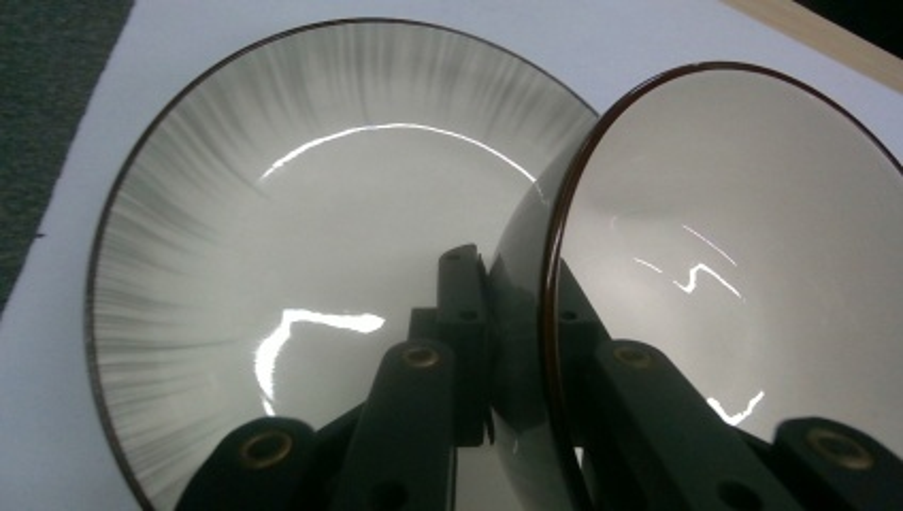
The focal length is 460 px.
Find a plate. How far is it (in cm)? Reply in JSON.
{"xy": [350, 152], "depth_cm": 16.2}
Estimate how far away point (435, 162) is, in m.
0.177
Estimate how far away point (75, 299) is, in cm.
12.6
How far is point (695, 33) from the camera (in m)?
0.298
